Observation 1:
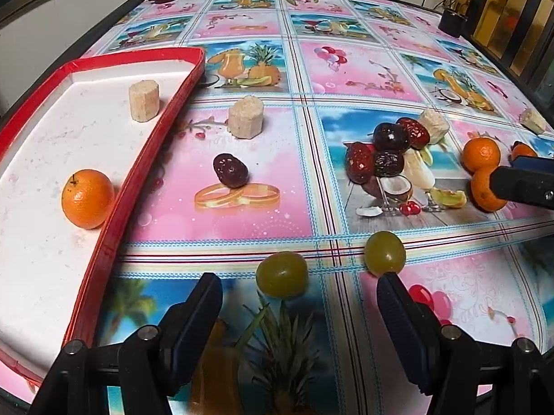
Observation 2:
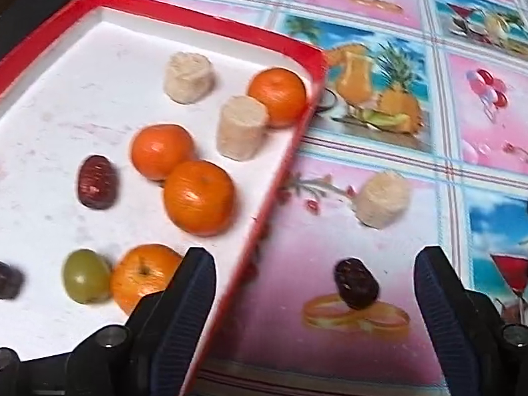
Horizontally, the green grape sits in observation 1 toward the right.
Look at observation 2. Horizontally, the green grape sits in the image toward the left.
